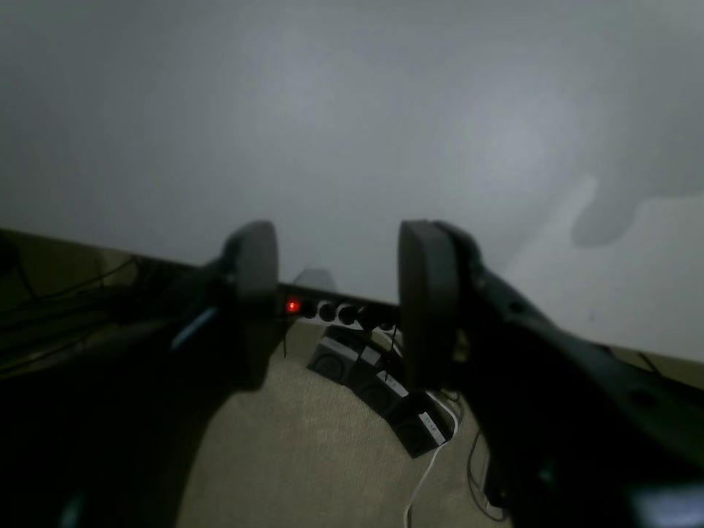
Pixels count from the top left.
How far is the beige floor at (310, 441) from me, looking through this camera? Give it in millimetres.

929

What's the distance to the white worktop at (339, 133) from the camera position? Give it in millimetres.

171

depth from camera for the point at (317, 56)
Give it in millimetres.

170

